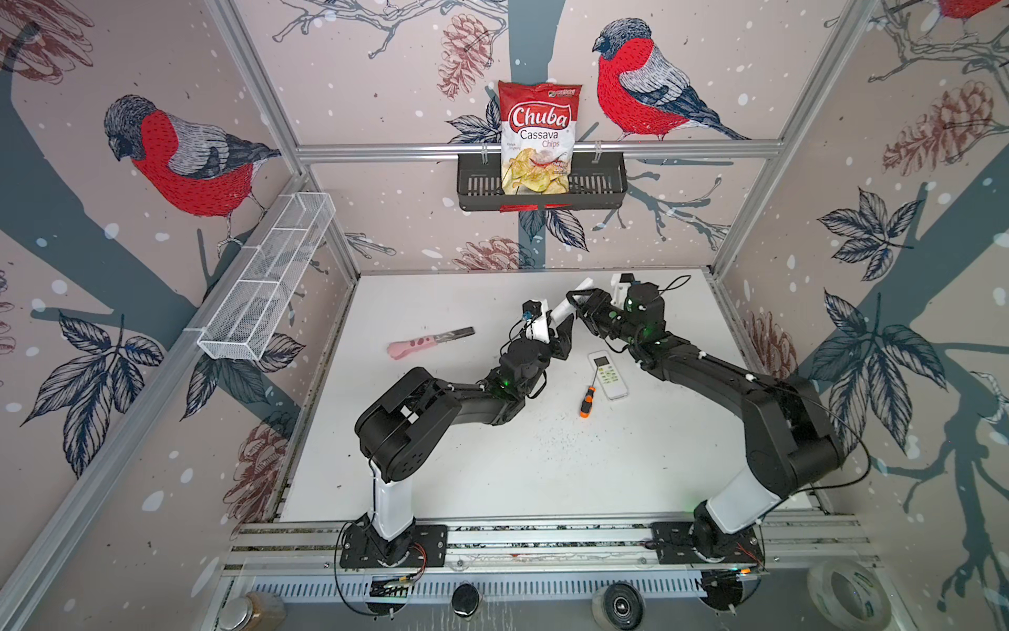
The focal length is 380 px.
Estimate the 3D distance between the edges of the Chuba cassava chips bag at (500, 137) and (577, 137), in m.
0.17
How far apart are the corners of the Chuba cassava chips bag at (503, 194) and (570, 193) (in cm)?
16.4
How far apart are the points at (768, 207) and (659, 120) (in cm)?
39.7
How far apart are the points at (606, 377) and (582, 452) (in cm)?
20.0
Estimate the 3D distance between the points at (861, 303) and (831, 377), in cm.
18.3
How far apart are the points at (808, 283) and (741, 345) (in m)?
0.25
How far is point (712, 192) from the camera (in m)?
1.07
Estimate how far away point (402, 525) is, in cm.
63.4
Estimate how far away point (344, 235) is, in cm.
116.7
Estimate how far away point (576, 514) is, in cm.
79.6
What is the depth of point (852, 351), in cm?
77.0
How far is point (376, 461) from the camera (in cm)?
49.3
